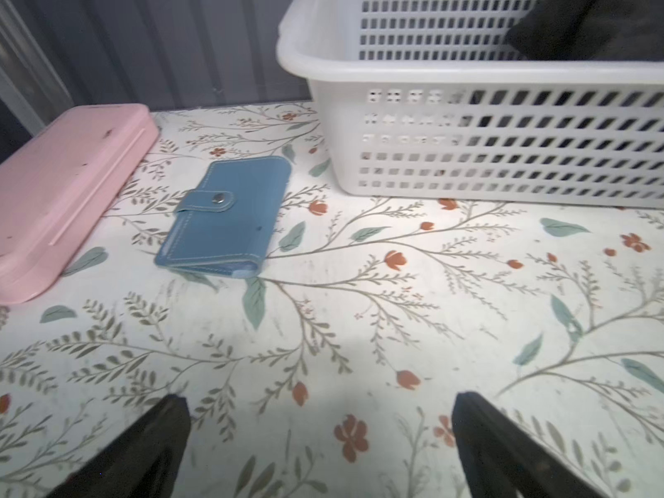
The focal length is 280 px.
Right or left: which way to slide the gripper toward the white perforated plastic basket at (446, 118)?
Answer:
Right.
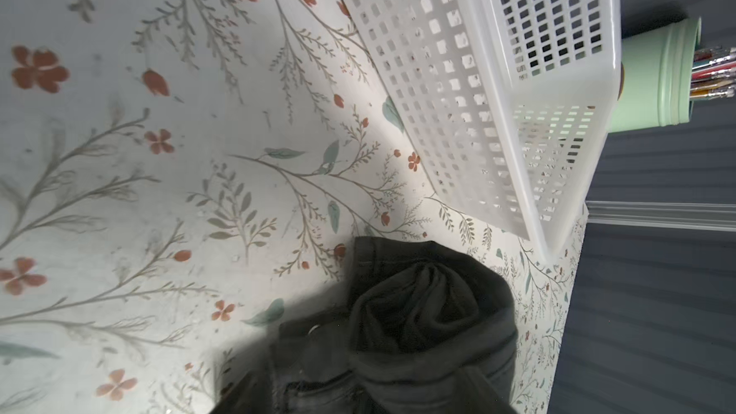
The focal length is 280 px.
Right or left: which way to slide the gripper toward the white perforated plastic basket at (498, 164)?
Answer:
Right.
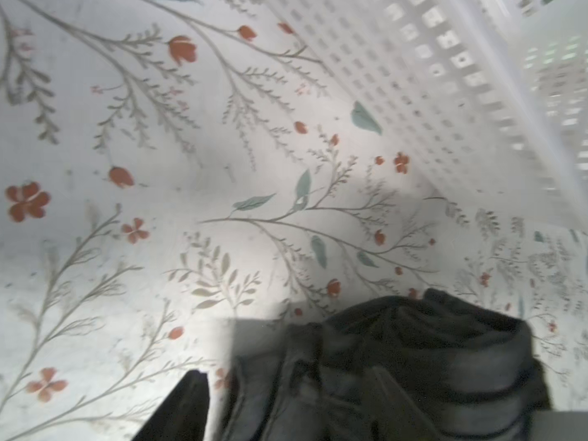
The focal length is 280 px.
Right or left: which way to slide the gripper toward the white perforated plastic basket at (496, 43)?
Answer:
Right.
